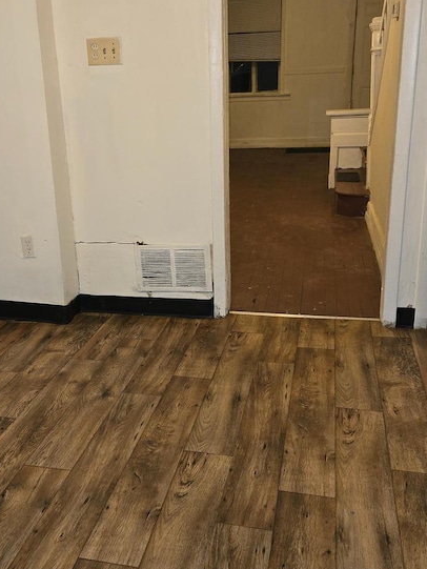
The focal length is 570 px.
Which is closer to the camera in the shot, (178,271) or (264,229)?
(178,271)

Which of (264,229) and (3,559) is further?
(264,229)

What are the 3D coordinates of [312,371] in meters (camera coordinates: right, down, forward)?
(0.43, 0.37, 2.51)

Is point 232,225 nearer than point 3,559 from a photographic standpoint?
No

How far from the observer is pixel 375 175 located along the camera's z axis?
4543 mm

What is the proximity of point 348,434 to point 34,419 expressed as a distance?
1.16 metres

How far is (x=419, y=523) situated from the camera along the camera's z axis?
167cm

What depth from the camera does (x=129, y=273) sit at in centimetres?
309

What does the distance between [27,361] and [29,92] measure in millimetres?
1287

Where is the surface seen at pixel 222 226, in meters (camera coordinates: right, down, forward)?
(0.04, -0.30, 2.93)

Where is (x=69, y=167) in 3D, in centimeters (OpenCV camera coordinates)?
(-76, -62, 299)

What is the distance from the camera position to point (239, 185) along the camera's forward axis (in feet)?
21.5

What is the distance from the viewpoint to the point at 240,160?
8316 mm

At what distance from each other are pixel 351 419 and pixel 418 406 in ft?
0.91

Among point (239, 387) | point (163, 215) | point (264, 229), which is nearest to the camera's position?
point (239, 387)

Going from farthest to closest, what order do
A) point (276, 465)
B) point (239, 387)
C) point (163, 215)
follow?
point (163, 215), point (239, 387), point (276, 465)

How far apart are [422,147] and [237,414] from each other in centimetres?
149

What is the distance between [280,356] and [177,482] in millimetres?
965

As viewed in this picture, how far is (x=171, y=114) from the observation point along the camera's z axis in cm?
279

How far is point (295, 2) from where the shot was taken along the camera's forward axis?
8376 mm

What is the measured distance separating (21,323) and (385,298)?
6.25 feet

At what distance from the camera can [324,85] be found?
8.67m

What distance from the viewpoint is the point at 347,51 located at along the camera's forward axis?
330 inches
